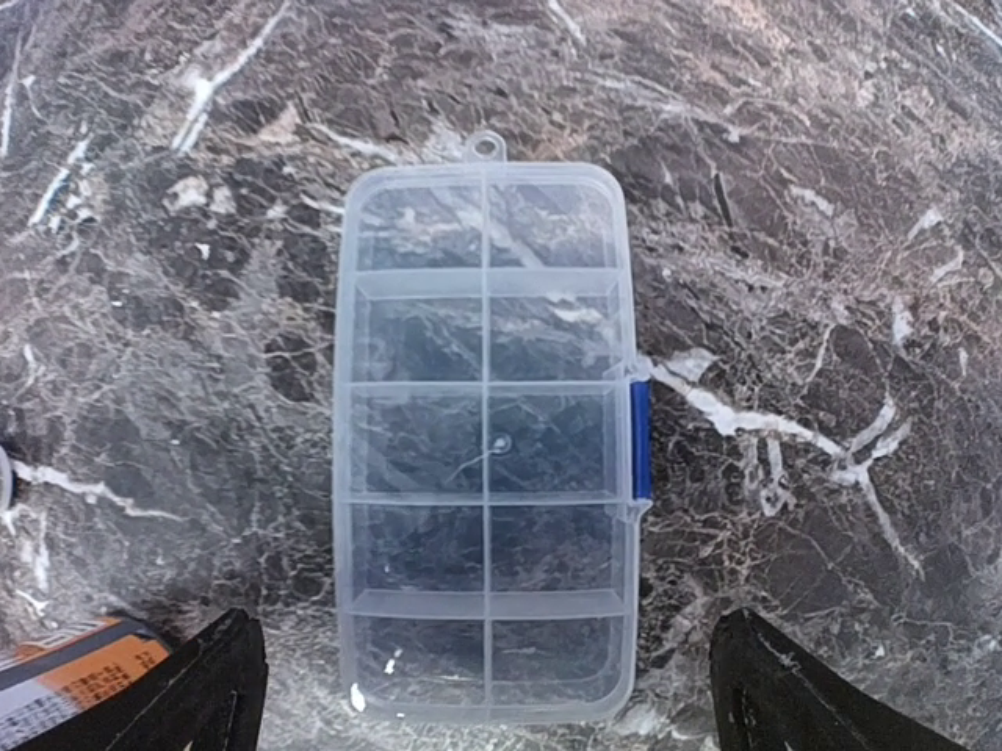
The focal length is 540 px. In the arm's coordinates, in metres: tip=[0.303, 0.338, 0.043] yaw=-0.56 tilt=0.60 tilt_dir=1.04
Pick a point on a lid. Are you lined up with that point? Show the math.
Lid: pixel (489, 512)
Where the gripper would land, going straight down: (491, 605)
Error right in the image: about 0.000 m
Error up in the image: about 0.023 m
Image right, in the arm's axes = (cos(yaw), sin(yaw)) = (cos(-0.56), sin(-0.56)) = (0.847, -0.531)
Image up, in the arm's axes = (-sin(yaw), cos(yaw)) = (0.531, 0.847)
Move = error right * image right + error up * image up = 0.000 * (0.847, -0.531) + 0.023 * (0.531, 0.847) = (0.012, 0.019) m
Target = tip + move = (0.303, 0.338) + (0.012, 0.019) = (0.315, 0.357) m
Distance to move = sqrt(0.012^2 + 0.019^2) = 0.022 m
Lined up (within 0.02 m)? 0.022 >= 0.02, so no
